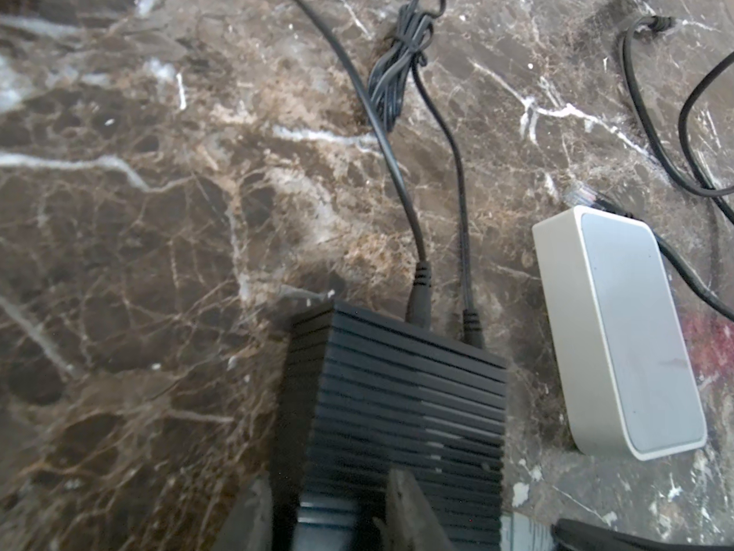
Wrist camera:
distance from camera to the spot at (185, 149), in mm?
Approx. 119 millimetres.
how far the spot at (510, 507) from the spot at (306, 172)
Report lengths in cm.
Approx. 14.0 centimetres.
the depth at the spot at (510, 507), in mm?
Approx. 154 millimetres.
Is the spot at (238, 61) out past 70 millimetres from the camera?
Yes.
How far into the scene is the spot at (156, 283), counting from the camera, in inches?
Approx. 4.1 inches.
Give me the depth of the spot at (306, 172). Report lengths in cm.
Approx. 14.2 centimetres.
